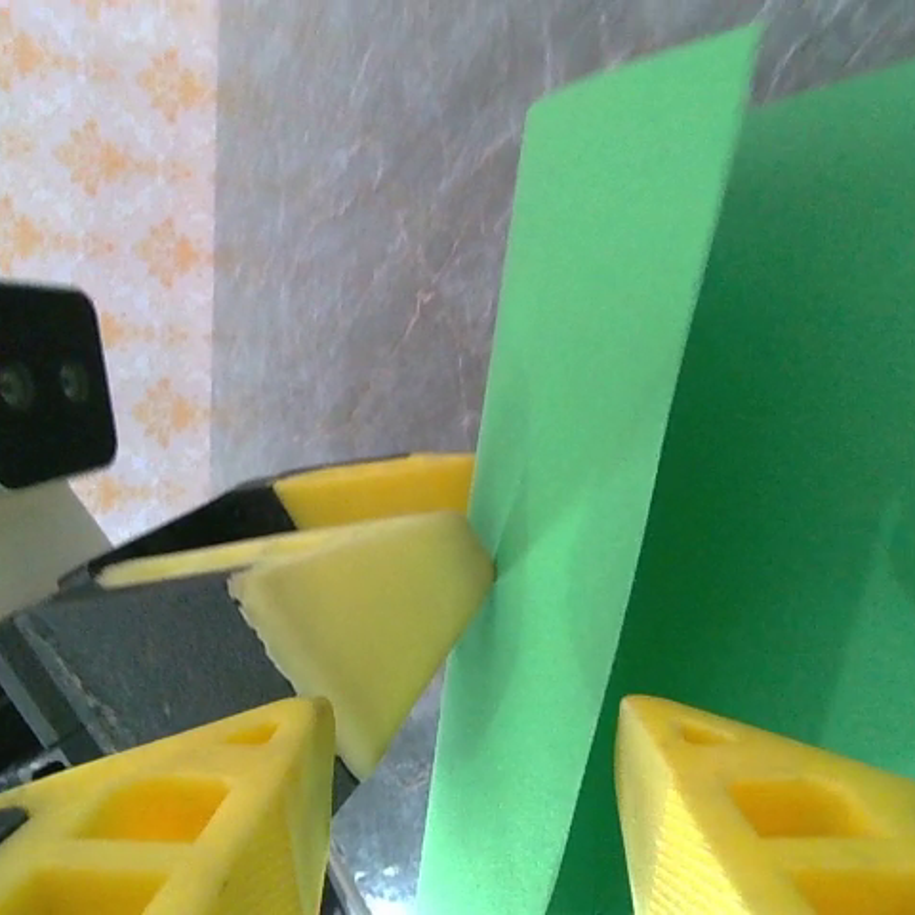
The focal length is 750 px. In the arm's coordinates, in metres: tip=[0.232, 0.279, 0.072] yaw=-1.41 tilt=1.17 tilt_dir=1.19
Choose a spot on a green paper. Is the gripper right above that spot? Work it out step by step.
Green paper: pixel (616, 201)
Going straight down, the gripper lands at: (770, 681)
Error right in the picture ≈ -0.001 m
Error up in the picture ≈ 0.072 m
Picture right, in the arm's axes = (cos(yaw), sin(yaw)) = (cos(-1.41), sin(-1.41)) = (0.160, -0.987)
Picture up, in the arm's axes = (-sin(yaw), cos(yaw)) = (0.987, 0.160)
Move = error right × picture right + error up × picture up = -0.001 × (0.160, -0.987) + 0.072 × (0.987, 0.160) = (0.071, 0.013) m
Goal = tip + move = (0.232, 0.279) + (0.071, 0.013) = (0.303, 0.292) m
Distance to move = √(0.071² + 0.013²) = 0.072 m
Lined up (within 0.02 m)? 0.072 ≥ 0.02, so no
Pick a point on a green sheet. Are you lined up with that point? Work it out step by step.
Green sheet: pixel (854, 582)
Going straight down, the gripper lands at: (770, 681)
Error right in the picture ≈ 0.014 m
Error up in the picture ≈ 0.017 m
Picture right, in the arm's axes = (cos(yaw), sin(yaw)) = (cos(-1.41), sin(-1.41)) = (0.160, -0.987)
Picture up, in the arm's axes = (-sin(yaw), cos(yaw)) = (0.987, 0.160)
Move = error right × picture right + error up × picture up = 0.014 × (0.160, -0.987) + 0.017 × (0.987, 0.160) = (0.019, -0.011) m
Goal = tip + move = (0.232, 0.279) + (0.019, -0.011) = (0.251, 0.268) m
Distance to move = √(0.019² + (-0.011)²) = 0.022 m
Lined up (within 0.02 m)? 0.022 ≥ 0.02, so no
